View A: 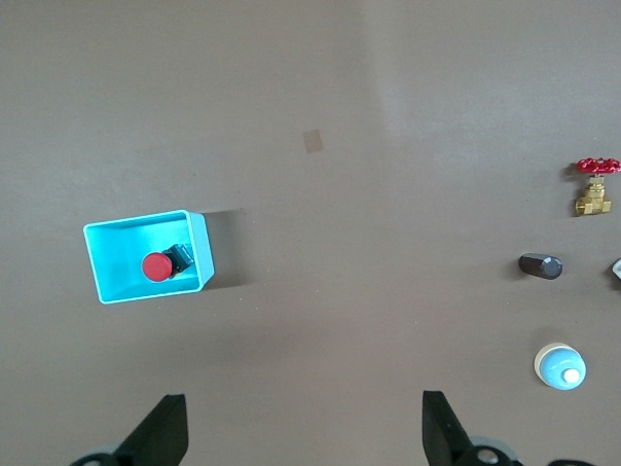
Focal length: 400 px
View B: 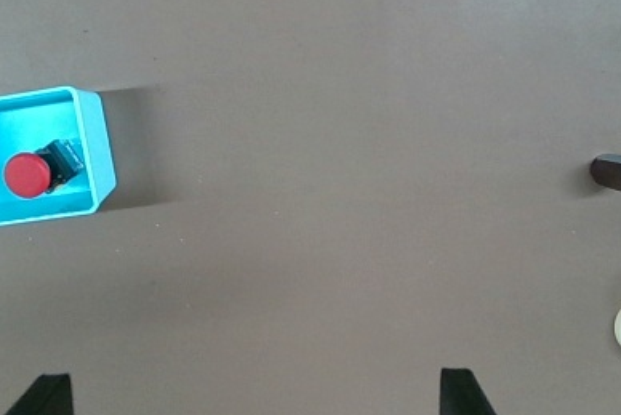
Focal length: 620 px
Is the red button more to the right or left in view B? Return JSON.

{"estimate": "left"}

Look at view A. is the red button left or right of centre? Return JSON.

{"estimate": "left"}

